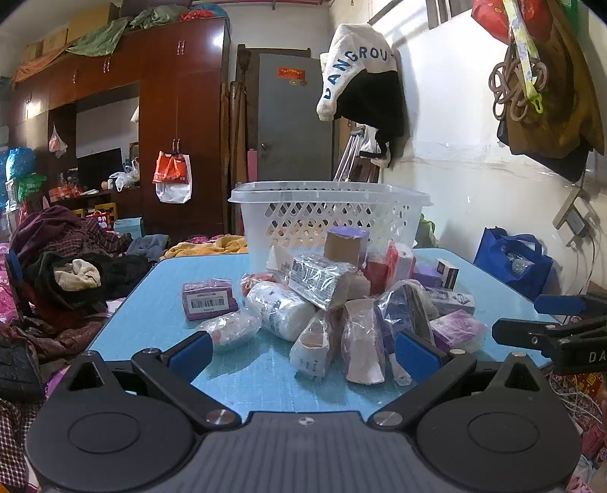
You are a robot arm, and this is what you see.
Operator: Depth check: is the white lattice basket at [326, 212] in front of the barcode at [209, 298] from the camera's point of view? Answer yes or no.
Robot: No.
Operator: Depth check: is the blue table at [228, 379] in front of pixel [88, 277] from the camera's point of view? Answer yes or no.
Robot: Yes.
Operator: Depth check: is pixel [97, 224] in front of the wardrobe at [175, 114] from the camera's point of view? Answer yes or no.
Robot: Yes.
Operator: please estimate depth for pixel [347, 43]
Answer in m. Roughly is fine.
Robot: About 1.07 m.
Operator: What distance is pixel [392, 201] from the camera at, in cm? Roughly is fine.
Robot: About 36 cm.
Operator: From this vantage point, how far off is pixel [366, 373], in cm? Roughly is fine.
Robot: About 20 cm.
